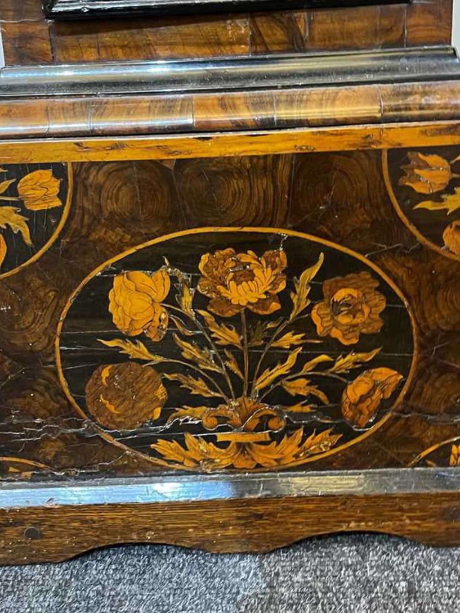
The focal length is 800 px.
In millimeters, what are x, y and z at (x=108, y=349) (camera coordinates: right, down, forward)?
(-107, 37, 708)

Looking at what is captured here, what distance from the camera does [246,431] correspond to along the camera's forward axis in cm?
74

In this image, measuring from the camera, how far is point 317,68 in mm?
675

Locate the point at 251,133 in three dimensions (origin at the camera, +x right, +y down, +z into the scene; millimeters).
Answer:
(18, -140, 638)

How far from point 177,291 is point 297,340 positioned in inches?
4.5

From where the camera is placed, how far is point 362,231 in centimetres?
67

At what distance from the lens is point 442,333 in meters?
0.70

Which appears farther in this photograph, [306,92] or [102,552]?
[102,552]

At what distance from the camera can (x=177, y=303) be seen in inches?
27.3

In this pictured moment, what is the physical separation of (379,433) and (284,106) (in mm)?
309

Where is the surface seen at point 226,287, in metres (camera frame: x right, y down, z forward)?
(0.00, -0.02, 0.69)

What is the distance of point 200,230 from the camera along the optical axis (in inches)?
26.3

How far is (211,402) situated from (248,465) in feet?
0.24

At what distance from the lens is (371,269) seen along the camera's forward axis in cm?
68

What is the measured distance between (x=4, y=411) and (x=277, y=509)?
0.87 ft

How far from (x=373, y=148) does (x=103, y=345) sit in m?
0.29

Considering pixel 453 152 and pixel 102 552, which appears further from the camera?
pixel 102 552

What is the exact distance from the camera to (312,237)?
0.67 metres

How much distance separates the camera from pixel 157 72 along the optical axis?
69 centimetres

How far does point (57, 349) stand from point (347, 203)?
28 centimetres
